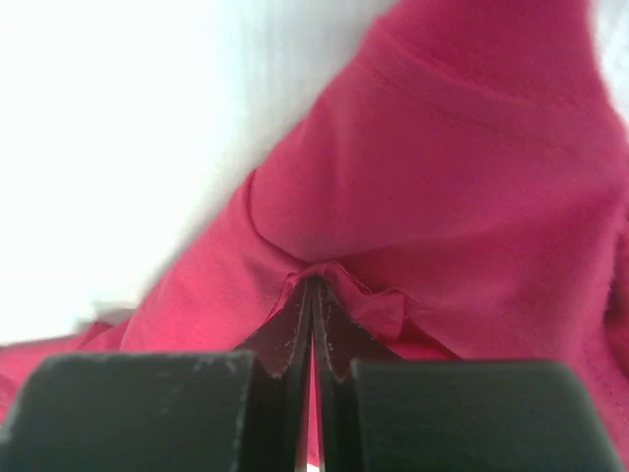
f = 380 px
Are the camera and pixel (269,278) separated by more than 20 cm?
No.
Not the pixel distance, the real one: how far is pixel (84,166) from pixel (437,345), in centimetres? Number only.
16.0
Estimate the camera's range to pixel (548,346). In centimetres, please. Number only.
12.3
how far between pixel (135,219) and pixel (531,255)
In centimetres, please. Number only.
15.7
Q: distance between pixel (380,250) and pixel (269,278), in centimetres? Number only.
4.3
